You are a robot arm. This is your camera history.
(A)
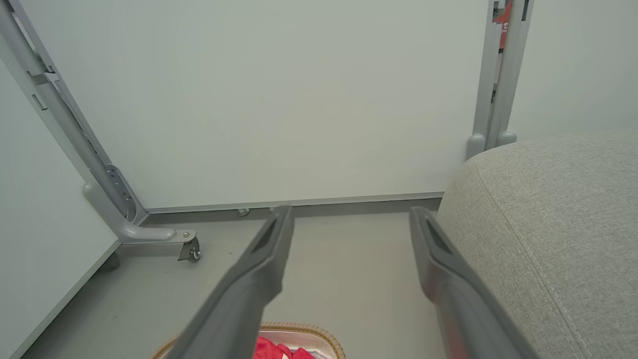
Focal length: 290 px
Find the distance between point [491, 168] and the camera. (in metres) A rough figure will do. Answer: Roughly 0.38 m
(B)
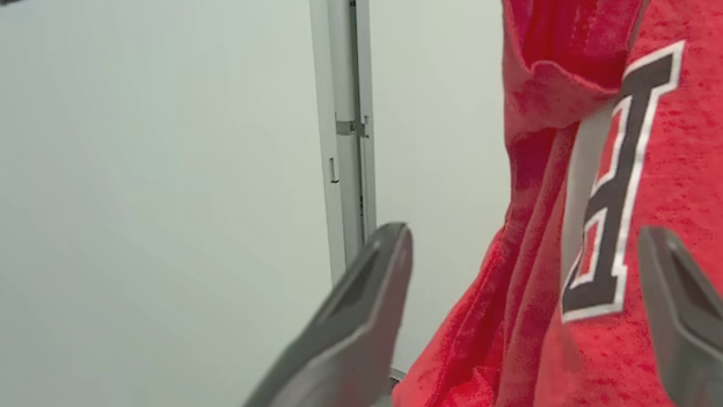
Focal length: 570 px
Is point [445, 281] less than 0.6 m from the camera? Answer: No
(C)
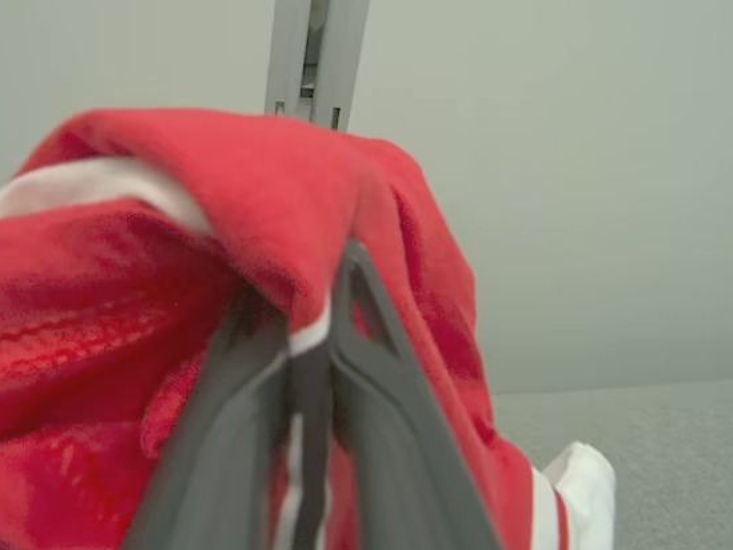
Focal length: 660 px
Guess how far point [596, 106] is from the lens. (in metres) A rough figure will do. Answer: Roughly 0.72 m
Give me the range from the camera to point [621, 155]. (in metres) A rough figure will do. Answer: Roughly 0.76 m
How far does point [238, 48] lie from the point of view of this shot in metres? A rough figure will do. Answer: Roughly 0.60 m
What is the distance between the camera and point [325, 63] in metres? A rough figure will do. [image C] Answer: Roughly 0.64 m
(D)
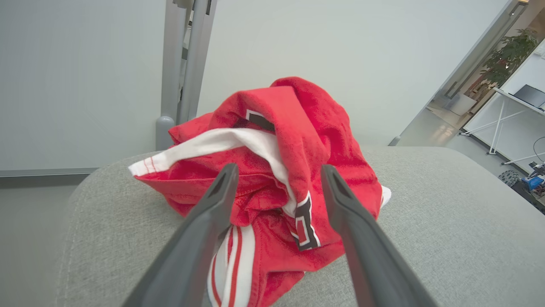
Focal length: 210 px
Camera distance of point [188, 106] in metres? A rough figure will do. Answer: Roughly 0.54 m
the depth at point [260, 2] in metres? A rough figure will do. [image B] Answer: Roughly 0.79 m
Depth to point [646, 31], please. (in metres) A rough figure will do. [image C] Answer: Roughly 0.69 m
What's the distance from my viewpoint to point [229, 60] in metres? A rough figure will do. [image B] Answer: Roughly 0.76 m
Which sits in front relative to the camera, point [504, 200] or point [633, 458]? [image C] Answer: Point [633, 458]
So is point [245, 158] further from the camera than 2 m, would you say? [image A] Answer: No
